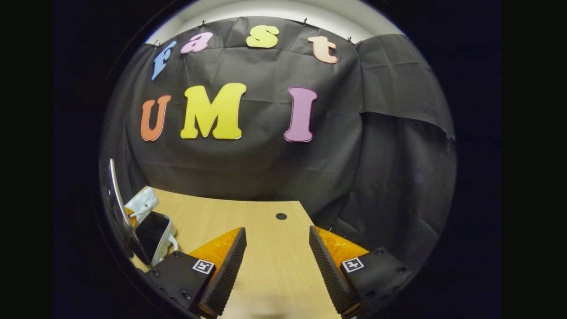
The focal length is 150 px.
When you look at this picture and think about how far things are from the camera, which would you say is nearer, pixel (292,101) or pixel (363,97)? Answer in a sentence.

Looking at pixel (292,101) and pixel (363,97), the camera sits closer to pixel (292,101).

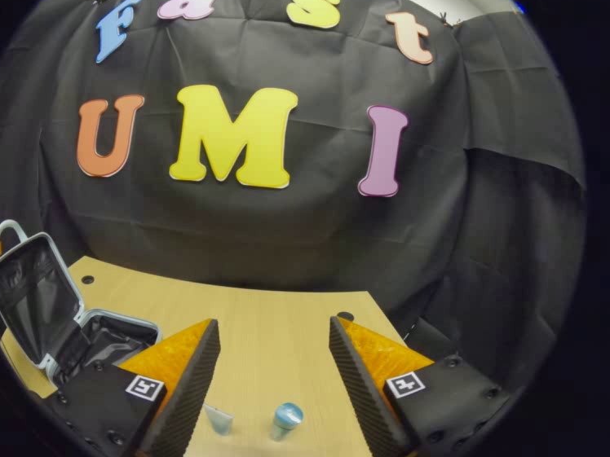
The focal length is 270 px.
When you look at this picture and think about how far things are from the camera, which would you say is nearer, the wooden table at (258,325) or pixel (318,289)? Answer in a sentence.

Looking at the wooden table at (258,325) and pixel (318,289), the camera sits closer to the wooden table at (258,325).

